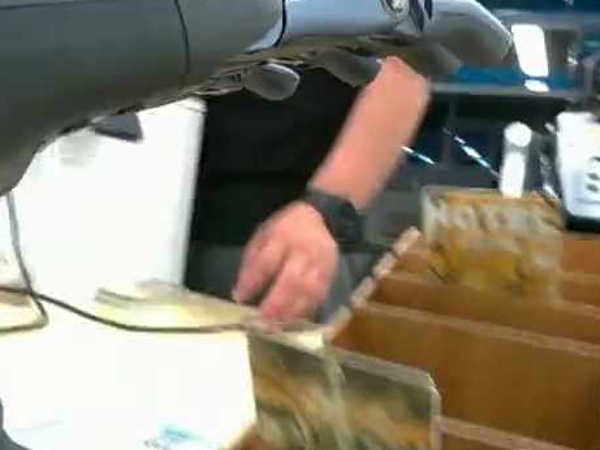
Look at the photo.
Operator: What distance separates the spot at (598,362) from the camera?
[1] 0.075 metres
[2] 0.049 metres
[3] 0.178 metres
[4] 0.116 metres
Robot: 3
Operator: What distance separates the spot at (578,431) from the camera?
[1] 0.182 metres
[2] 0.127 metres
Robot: 1
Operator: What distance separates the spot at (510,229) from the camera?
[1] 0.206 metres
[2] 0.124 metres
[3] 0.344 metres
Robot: 1
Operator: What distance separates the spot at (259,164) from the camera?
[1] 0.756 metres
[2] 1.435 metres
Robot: 1
